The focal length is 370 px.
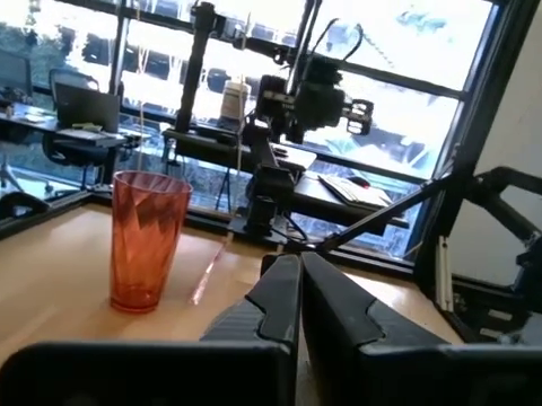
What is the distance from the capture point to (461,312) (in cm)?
78.7

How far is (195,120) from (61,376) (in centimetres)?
130.2

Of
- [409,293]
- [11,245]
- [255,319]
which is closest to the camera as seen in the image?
[255,319]

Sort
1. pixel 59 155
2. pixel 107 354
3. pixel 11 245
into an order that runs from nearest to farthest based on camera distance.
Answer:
pixel 107 354 < pixel 11 245 < pixel 59 155

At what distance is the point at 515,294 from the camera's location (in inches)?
32.12

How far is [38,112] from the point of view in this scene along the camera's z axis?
2.816 m

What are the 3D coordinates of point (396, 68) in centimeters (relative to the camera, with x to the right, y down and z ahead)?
(103.4, -111.0, 304.8)

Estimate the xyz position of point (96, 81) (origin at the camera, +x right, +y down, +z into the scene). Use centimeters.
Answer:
(-163.5, -113.6, 334.7)

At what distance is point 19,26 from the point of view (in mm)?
3225

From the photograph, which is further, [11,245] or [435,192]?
[435,192]

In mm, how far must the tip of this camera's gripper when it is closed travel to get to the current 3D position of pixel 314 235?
789

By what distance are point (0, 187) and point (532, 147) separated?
14.904ft

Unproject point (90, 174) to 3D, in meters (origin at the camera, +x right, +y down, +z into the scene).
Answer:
(-1.628, -0.259, 3.226)

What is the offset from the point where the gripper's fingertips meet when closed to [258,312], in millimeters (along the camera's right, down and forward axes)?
(-8, 0, -42)

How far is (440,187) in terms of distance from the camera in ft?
2.484

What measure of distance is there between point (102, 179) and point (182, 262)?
7.458ft

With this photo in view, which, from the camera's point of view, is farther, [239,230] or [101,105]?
[101,105]

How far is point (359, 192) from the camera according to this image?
1.306 m

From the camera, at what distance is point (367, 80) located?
10.255ft

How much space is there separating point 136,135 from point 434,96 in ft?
8.136

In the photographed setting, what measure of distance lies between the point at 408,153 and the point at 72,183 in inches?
120.70

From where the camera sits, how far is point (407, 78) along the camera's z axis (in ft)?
10.224

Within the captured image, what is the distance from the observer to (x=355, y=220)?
106.9 centimetres

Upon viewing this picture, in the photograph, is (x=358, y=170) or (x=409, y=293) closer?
(x=409, y=293)

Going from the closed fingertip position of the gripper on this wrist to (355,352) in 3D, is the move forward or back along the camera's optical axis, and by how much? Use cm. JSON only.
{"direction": "back", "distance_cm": 5.4}

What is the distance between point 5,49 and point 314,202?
12.034ft

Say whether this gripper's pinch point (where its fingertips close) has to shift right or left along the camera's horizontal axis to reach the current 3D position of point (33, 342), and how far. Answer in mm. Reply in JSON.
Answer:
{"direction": "left", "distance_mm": 244}
